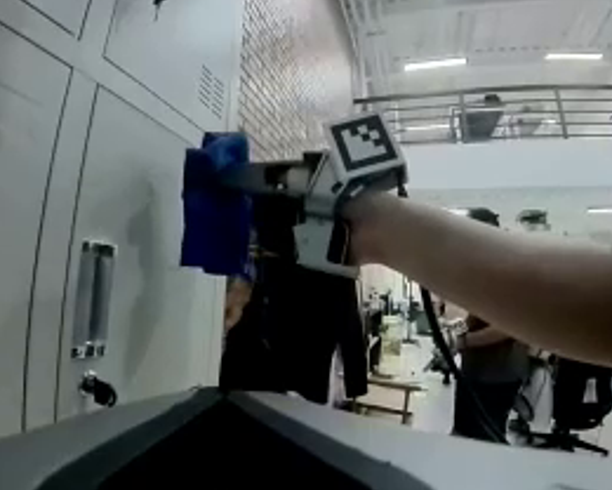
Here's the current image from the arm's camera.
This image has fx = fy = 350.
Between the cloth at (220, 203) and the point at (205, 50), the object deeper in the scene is the point at (205, 50).
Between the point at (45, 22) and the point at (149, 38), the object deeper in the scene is the point at (149, 38).
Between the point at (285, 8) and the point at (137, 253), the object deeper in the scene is the point at (285, 8).
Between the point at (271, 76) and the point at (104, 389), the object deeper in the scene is the point at (271, 76).
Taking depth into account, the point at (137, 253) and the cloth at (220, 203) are 0.102 meters apart.
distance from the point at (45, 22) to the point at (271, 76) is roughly 2.197 meters
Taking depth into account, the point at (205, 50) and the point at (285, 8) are 2.568 meters apart.
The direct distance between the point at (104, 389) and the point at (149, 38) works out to 0.370 meters.
